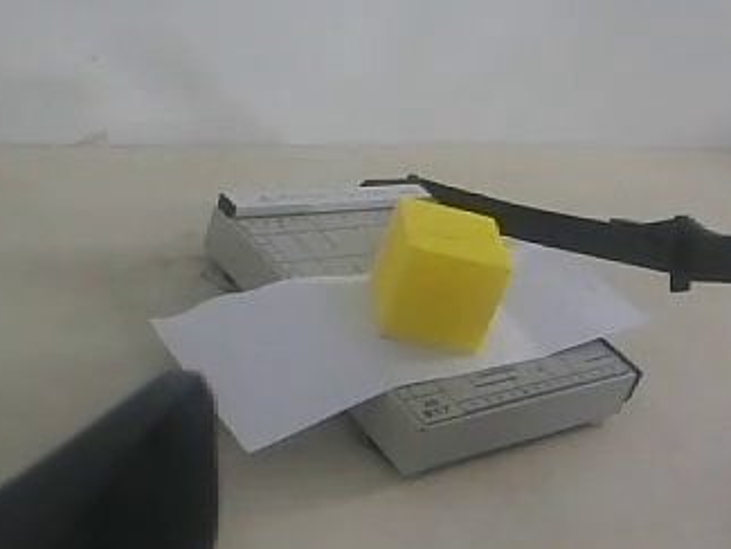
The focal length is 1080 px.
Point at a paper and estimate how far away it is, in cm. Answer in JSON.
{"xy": [289, 352], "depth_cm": 57.5}
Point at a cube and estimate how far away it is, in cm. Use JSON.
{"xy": [444, 264], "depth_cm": 59.3}
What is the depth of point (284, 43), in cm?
82.1
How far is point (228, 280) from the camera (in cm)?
67.2
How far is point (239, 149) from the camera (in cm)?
83.7
